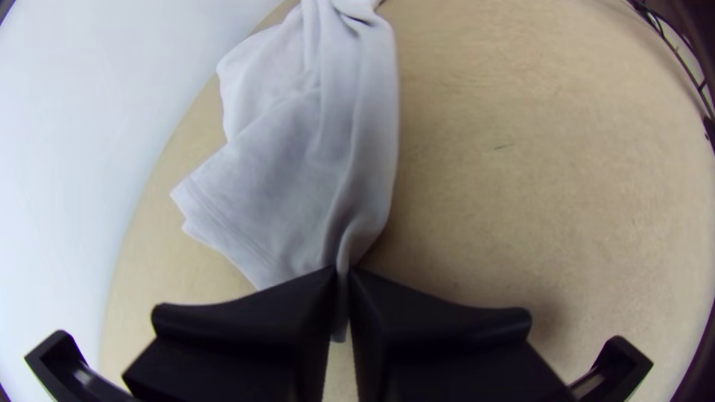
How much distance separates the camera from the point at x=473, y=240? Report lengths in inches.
The camera is 3.8 inches from the point at x=473, y=240.
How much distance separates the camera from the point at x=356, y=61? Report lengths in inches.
The camera is 6.6 inches from the point at x=356, y=61.
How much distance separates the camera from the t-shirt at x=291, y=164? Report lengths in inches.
The camera is 6.0 inches from the t-shirt at x=291, y=164.
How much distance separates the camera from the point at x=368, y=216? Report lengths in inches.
The camera is 4.8 inches from the point at x=368, y=216.
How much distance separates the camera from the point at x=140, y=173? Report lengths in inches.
The camera is 15.0 inches from the point at x=140, y=173.
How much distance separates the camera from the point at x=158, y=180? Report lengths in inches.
The camera is 12.0 inches from the point at x=158, y=180.
